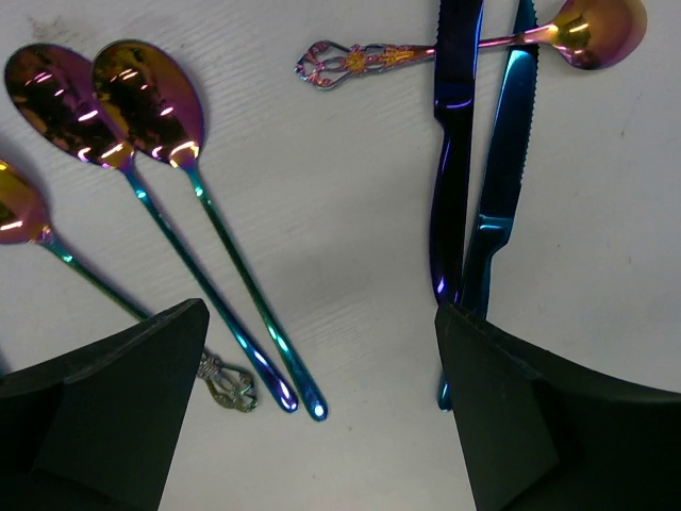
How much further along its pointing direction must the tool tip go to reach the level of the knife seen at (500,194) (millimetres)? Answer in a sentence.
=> Counting only the direction the gripper points, the knife seen at (500,194) is ahead of the jaw tips by 77 mm.
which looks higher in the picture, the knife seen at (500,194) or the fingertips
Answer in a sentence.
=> The knife seen at (500,194) is higher in the picture.
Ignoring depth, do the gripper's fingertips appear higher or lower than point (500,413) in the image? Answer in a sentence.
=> The gripper's fingertips are higher in the image.
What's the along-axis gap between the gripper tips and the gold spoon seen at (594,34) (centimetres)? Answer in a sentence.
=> The approach-axis offset between the TCP and the gold spoon seen at (594,34) is 11.4 cm.
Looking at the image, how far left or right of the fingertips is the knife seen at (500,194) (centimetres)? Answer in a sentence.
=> Measured sideways from the fingers, the position of the knife seen at (500,194) is 8.8 cm right.
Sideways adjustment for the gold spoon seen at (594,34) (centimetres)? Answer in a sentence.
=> I need to move sideways to line up with the gold spoon seen at (594,34), and the move is 12.0 cm right.
